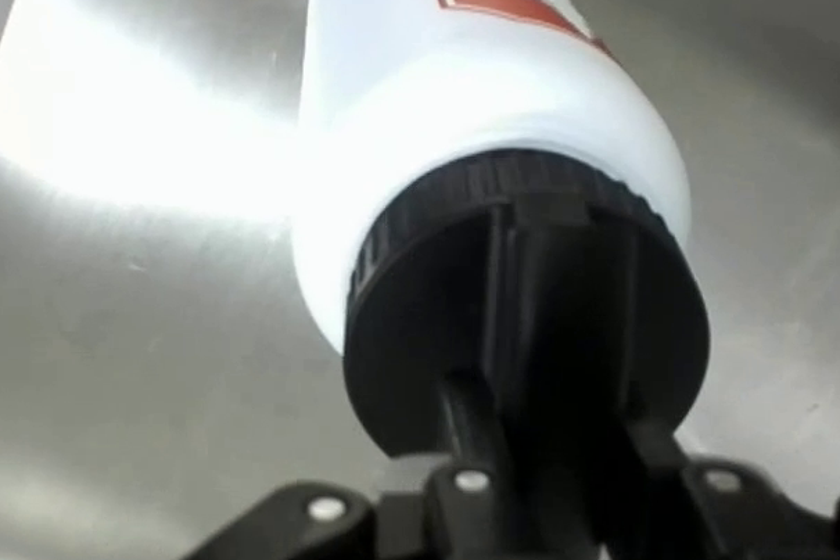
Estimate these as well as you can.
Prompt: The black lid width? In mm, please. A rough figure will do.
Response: ~59 millimeters.

